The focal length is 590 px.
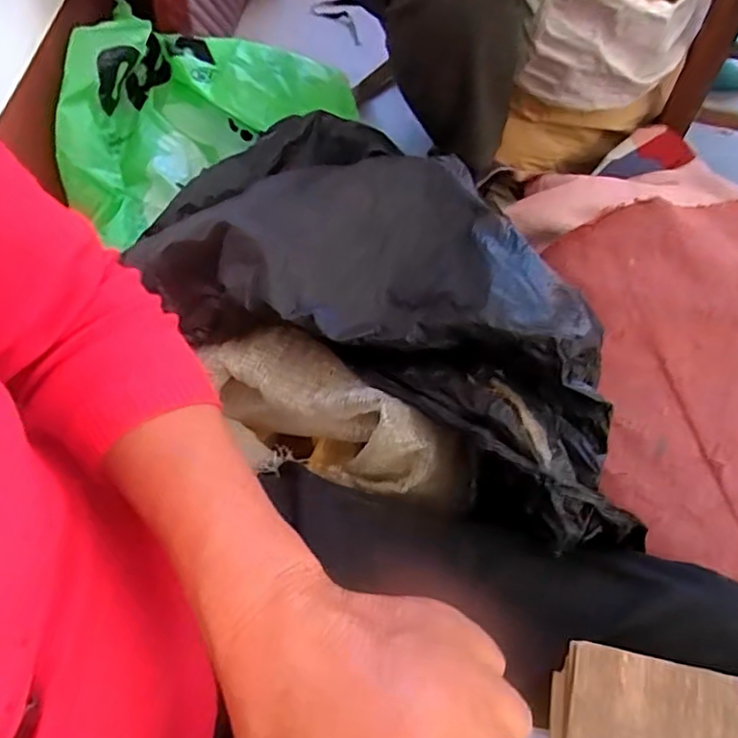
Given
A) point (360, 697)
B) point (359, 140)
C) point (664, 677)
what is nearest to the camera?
point (360, 697)

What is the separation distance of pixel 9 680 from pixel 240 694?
0.072m

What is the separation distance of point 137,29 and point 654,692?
3.149ft

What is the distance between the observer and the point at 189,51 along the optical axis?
898 millimetres

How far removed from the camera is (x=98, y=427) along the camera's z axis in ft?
0.845

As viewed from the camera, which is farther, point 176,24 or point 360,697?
point 176,24

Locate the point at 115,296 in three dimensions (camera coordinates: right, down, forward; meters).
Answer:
(-0.121, -0.035, 0.281)

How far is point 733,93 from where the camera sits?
1.230 meters

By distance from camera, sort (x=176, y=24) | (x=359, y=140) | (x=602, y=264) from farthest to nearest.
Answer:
(x=176, y=24) → (x=359, y=140) → (x=602, y=264)

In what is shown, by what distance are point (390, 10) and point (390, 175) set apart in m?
0.197

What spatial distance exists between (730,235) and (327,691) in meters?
0.585

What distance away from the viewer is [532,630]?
36.9cm

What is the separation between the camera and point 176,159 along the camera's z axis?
2.800 feet

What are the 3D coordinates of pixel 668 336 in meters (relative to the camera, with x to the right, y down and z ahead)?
(0.279, -0.030, 0.549)

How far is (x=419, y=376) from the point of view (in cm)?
43.0

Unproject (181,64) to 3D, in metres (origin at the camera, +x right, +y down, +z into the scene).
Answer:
(-0.284, -0.460, 0.892)

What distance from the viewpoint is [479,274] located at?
1.349 feet

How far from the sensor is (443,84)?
2.057ft

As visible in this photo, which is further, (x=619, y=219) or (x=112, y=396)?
(x=619, y=219)

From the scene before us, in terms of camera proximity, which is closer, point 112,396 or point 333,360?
point 112,396

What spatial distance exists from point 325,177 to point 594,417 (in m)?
0.293

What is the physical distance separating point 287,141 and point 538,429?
51.5cm

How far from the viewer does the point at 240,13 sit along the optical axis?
130.3cm
